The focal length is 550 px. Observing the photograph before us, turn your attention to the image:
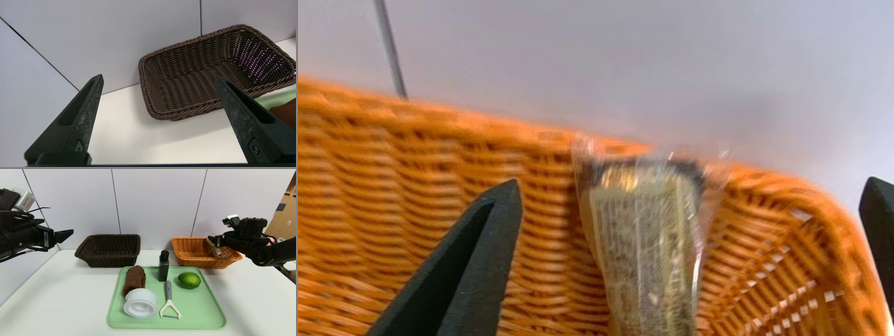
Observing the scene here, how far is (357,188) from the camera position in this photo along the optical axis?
0.221 meters

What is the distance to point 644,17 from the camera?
17.7cm

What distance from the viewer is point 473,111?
0.719 ft

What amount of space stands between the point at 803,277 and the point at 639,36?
0.352 feet

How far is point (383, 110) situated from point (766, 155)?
14.7 centimetres

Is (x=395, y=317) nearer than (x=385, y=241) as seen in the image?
Yes

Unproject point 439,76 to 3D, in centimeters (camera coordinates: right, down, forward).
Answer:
(-5.7, -3.3, 20.9)

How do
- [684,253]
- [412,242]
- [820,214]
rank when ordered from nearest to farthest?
[684,253] < [820,214] < [412,242]

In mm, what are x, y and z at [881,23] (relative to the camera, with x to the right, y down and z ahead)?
(88, -45, 166)

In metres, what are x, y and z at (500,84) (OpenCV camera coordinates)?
(-0.034, -0.030, 0.208)

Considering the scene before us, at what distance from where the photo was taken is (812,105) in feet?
0.639

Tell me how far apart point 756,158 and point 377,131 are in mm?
146

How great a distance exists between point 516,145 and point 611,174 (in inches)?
1.54

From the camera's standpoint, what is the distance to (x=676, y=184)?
0.592 feet

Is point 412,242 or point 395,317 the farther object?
point 412,242

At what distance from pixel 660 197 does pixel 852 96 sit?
7.8cm

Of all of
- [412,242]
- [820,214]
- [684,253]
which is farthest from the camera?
[412,242]

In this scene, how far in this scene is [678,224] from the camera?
0.585 feet

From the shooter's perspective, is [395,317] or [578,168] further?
[578,168]

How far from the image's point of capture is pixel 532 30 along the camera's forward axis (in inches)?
7.38

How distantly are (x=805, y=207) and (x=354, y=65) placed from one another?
0.175m

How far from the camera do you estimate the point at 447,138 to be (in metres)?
0.205

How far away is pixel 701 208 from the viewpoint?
18.2 centimetres
